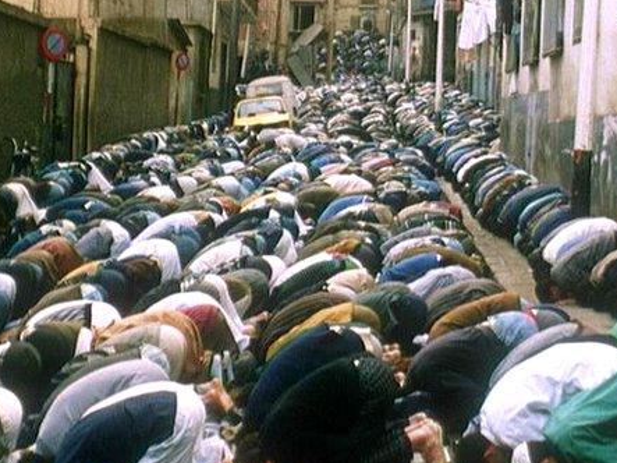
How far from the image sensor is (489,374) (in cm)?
927

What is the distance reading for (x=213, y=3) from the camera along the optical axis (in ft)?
150

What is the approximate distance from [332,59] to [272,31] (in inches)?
124

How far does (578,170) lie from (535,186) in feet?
7.92

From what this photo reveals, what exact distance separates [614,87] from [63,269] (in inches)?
288

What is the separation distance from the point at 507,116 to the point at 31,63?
11003 mm

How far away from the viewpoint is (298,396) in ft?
25.7

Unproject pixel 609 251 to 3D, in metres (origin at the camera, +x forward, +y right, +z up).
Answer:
(13.93, 2.92, -0.20)

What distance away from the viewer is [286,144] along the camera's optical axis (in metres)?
28.2

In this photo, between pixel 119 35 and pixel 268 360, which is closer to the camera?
pixel 268 360

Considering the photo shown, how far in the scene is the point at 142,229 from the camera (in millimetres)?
16165

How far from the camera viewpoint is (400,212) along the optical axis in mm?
17716

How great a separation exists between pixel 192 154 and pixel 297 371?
18.7m

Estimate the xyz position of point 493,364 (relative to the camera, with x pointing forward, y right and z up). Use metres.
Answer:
(9.21, 1.19, -0.85)

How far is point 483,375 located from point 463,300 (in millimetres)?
1594

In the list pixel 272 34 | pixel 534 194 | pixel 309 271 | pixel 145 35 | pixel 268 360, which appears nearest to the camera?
pixel 268 360

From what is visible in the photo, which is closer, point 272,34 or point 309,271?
point 309,271

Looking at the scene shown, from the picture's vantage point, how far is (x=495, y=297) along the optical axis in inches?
402

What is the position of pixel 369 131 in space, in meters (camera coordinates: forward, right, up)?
(35.83, 1.52, 2.48)

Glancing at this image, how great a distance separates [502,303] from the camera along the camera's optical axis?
10.2 metres

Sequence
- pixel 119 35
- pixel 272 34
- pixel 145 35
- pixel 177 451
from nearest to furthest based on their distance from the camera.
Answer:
1. pixel 177 451
2. pixel 119 35
3. pixel 145 35
4. pixel 272 34

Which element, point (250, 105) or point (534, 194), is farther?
point (250, 105)

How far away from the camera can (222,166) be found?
24.1 m
